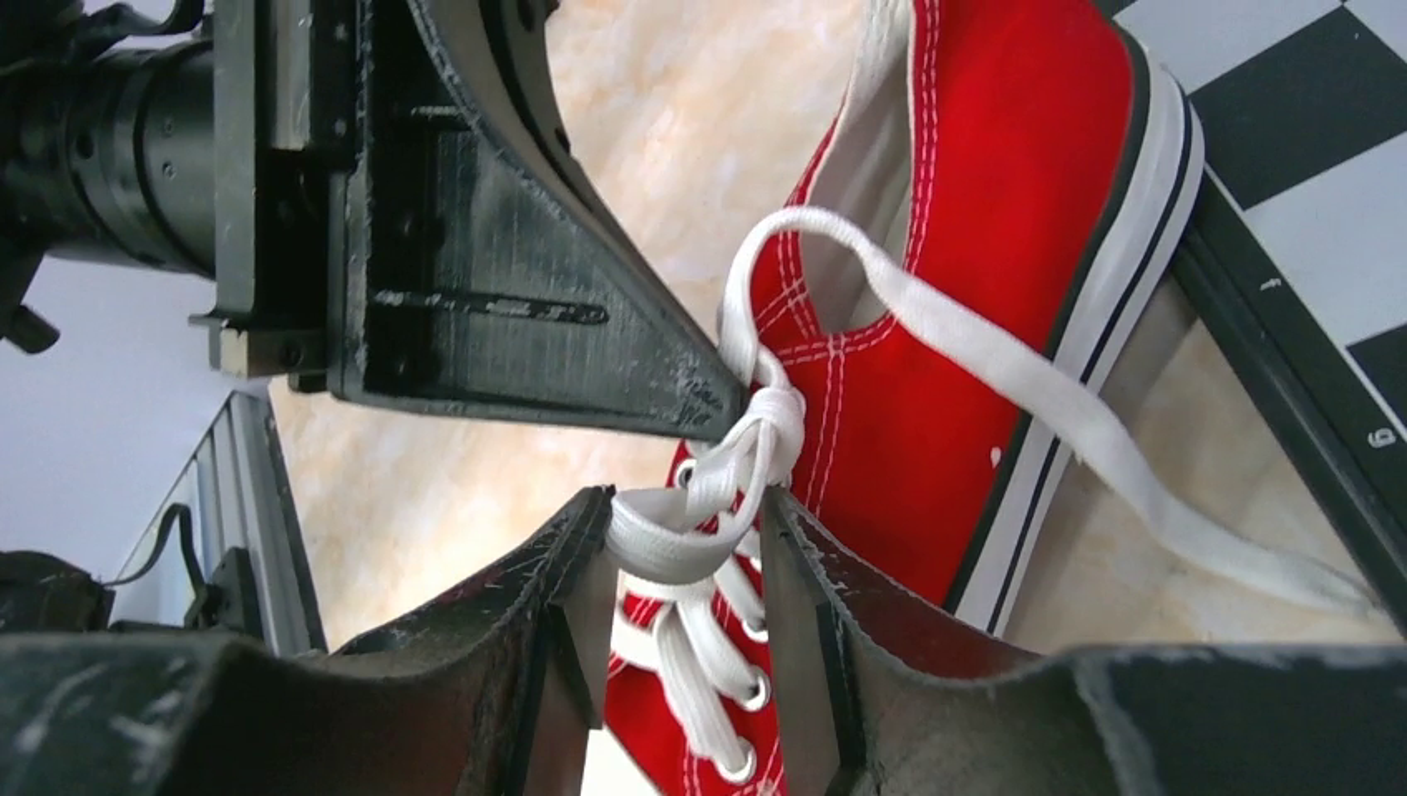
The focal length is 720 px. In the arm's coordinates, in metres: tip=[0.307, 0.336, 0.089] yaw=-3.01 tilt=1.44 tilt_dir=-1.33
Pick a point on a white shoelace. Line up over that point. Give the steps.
White shoelace: pixel (681, 567)
Going straight down, the gripper lands at: (685, 502)
Gap right in the image ≈ 0.008 m
Gap up in the image ≈ -0.018 m
Image right, in the arm's axes = (cos(yaw), sin(yaw)) = (cos(-3.01), sin(-3.01)) = (-0.991, -0.131)
Image up, in the arm's axes = (-sin(yaw), cos(yaw)) = (0.131, -0.991)
Move = gap right × image right + gap up × image up = 0.008 × (-0.991, -0.131) + (-0.018) × (0.131, -0.991) = (-0.010, 0.017) m
Target = tip + move = (0.307, 0.336) + (-0.010, 0.017) = (0.297, 0.353) m
Length of the move = √((-0.010)² + 0.017²) = 0.01972 m
Lined up before moving (within 0.02 m)? 0.01972 < 0.02, so yes
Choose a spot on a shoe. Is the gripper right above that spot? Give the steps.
Shoe: pixel (1009, 158)
Going straight down, the gripper lands at: (685, 502)
Gap right in the image ≈ 0.076 m
Gap up in the image ≈ 0.057 m
Image right, in the arm's axes = (cos(yaw), sin(yaw)) = (cos(-3.01), sin(-3.01)) = (-0.991, -0.131)
Image up, in the arm's axes = (-sin(yaw), cos(yaw)) = (0.131, -0.991)
Move = gap right × image right + gap up × image up = 0.076 × (-0.991, -0.131) + 0.057 × (0.131, -0.991) = (-0.068, -0.066) m
Target = tip + move = (0.307, 0.336) + (-0.068, -0.066) = (0.239, 0.270) m
Length of the move = √((-0.068)² + (-0.066)²) = 0.095 m
Lined up (within 0.02 m)? 0.095 ≥ 0.02, so no
